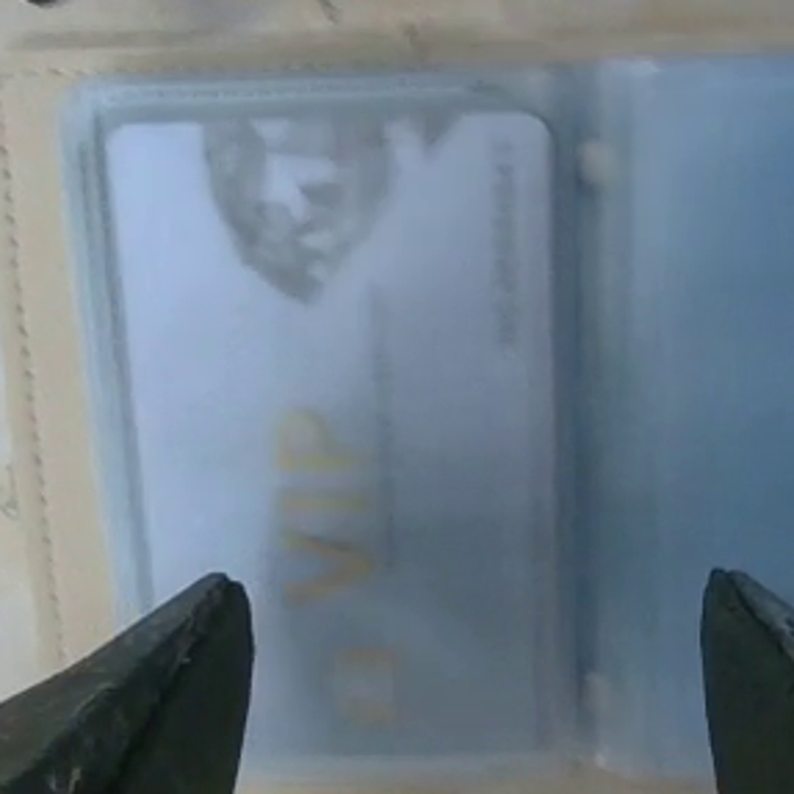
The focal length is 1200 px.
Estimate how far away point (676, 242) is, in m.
0.15
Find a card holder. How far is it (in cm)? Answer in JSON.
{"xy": [576, 330], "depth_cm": 15.1}
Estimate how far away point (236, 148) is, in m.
0.15
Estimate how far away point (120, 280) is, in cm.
15.5
